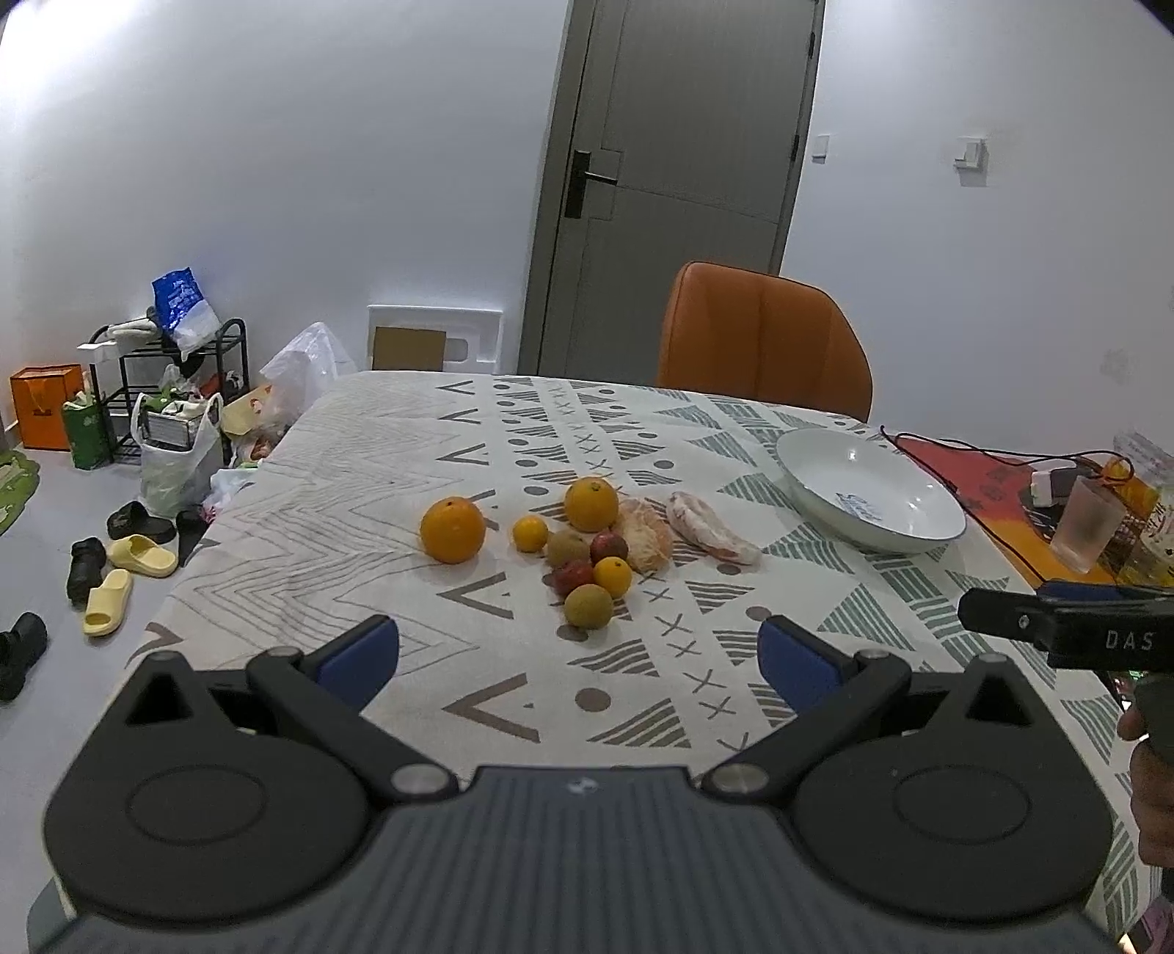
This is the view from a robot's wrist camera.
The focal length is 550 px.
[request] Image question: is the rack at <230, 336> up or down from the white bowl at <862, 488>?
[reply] Up.
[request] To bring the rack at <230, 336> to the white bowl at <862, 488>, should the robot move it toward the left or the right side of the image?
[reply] Right.
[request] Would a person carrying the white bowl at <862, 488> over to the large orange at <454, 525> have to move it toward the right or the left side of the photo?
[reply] Left.
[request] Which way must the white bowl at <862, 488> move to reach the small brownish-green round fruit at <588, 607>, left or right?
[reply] Left.
